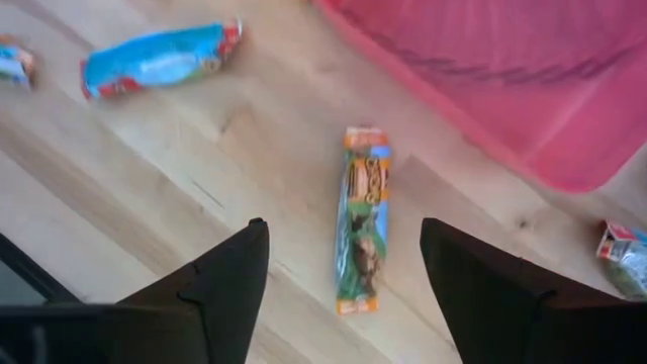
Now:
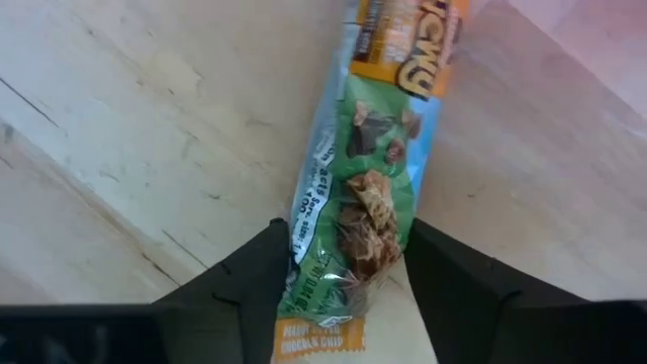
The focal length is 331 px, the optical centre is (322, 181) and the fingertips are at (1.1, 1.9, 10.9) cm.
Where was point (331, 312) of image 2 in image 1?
[358, 294]
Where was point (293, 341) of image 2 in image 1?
[346, 308]
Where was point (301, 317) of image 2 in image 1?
[347, 298]
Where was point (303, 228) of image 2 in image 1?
[341, 261]
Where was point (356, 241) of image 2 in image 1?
[363, 263]
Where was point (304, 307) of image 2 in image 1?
[347, 293]
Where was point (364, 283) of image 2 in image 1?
[369, 279]
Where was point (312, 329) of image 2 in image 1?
[353, 303]
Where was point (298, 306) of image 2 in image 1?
[345, 293]
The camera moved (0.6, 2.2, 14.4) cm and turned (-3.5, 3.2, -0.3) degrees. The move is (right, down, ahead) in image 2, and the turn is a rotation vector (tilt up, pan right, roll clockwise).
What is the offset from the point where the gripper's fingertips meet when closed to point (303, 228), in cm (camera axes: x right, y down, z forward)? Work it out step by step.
In image 1: (341, 261)
Lens distortion: small, but the point shifts too little to triangulate reliably
Depth by eye ≈ 9.3 cm
Right of the camera = (x - centre x) * depth / focal length = (303 - 322) * 9.3 / 331 = -0.5 cm
Down from the camera = (y - centre y) * depth / focal length = (228 - 181) * 9.3 / 331 = 1.3 cm
From the fingertips = (right, down, depth) - fingertips = (-0.5, 1.3, 9.3) - (1.1, 1.9, 10.9) = (-1.6, -0.6, -1.6) cm
Would closing now pinch that exact spot? maybe
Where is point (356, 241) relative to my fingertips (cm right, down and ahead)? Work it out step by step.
In image 1: (363, 263)
Lens distortion: small, but the point shifts too little to triangulate reliably
Depth by eye ≈ 8.8 cm
Right of the camera = (x - centre x) * depth / focal length = (356 - 322) * 8.8 / 331 = 0.9 cm
Down from the camera = (y - centre y) * depth / focal length = (241 - 181) * 8.8 / 331 = 1.6 cm
From the fingertips = (right, down, depth) - fingertips = (0.9, 1.6, 8.8) - (1.1, 1.9, 10.9) = (-0.2, -0.3, -2.1) cm
Would closing now pinch that exact spot? yes
